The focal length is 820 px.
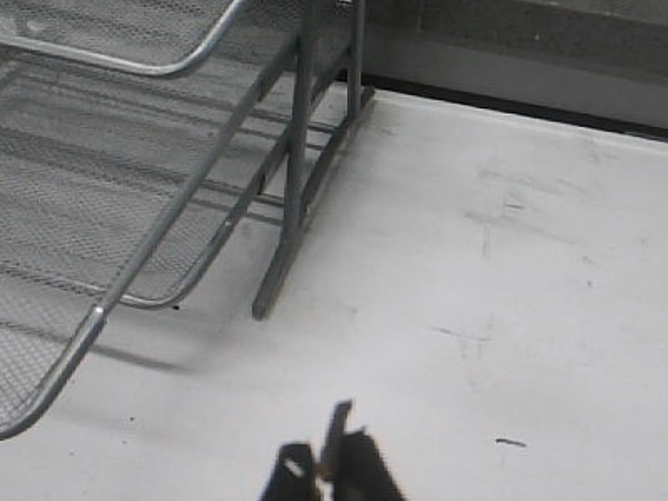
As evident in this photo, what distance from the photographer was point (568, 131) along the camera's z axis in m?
0.68

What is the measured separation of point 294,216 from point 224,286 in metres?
0.06

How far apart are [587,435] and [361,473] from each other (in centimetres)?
36.2

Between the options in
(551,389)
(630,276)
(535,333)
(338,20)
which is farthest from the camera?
(338,20)

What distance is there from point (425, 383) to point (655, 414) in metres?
0.12

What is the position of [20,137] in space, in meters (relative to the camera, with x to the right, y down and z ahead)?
(-0.220, -0.079, 0.579)

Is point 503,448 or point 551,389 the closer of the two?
point 503,448

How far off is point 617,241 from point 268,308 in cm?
25.0

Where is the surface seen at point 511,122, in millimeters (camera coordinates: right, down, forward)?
(145, -104, 679)

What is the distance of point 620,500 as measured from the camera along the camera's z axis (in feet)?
1.31

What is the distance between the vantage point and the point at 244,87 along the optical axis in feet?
1.37

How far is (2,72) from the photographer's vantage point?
2.049ft

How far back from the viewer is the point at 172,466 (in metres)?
0.39

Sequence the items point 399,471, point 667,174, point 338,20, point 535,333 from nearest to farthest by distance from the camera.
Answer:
point 399,471
point 535,333
point 338,20
point 667,174

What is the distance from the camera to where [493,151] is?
0.64 metres

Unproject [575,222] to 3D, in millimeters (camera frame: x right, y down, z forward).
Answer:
(168, -19, 578)

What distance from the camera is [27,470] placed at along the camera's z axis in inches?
14.95

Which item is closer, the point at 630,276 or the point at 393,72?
the point at 630,276

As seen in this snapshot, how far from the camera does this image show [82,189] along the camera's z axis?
1.801 feet

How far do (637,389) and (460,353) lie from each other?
0.10m

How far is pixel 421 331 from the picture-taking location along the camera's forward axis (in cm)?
48.0

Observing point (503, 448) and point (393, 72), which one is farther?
point (393, 72)

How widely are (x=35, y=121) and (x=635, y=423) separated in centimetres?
44.4
